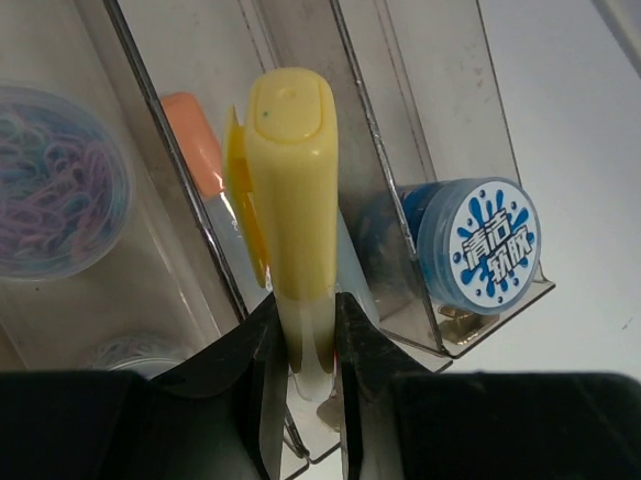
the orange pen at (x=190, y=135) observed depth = 182 millimeters
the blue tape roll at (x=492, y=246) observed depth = 190 millimeters
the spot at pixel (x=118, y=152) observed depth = 138 millimeters
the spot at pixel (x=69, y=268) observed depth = 137 millimeters
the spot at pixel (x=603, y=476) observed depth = 29 millimeters
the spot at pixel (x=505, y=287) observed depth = 195 millimeters
